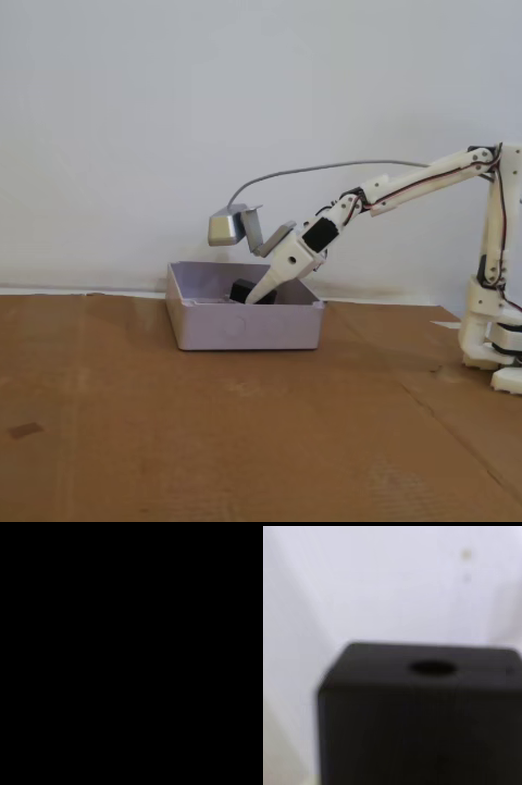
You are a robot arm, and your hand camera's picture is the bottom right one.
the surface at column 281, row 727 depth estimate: 17.1 centimetres
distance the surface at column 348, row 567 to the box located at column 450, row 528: 1.9 centimetres
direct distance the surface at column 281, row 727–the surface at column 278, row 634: 1.7 centimetres
